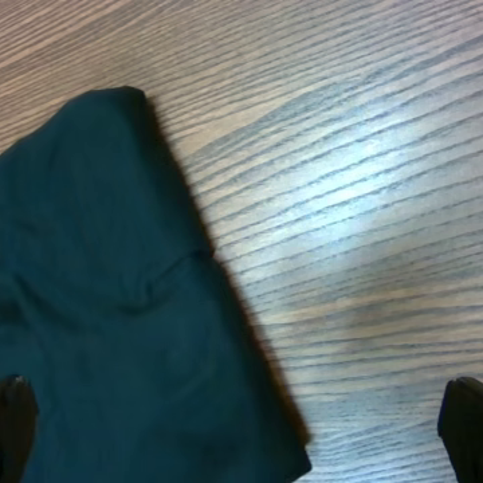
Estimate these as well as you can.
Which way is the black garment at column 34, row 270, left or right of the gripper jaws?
left
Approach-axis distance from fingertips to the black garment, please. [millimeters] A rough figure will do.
188
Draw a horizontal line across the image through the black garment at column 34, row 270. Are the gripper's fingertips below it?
yes
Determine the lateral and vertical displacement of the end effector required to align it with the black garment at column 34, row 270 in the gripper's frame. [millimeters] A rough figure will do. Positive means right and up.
[-140, -71]
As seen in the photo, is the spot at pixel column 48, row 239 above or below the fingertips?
above
